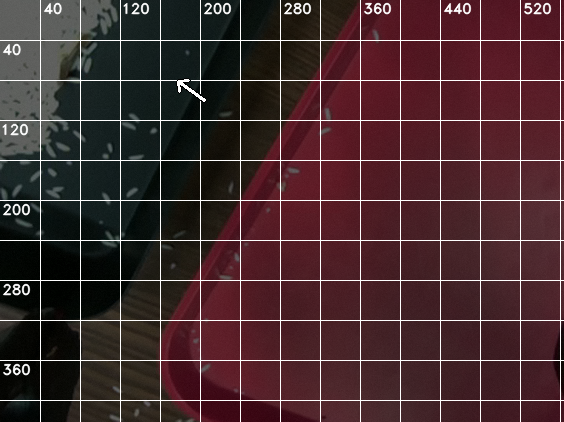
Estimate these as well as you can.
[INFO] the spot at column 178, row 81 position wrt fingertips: Left by 62 millimetres / up by 4 millimetres / forward by 149 millimetres.
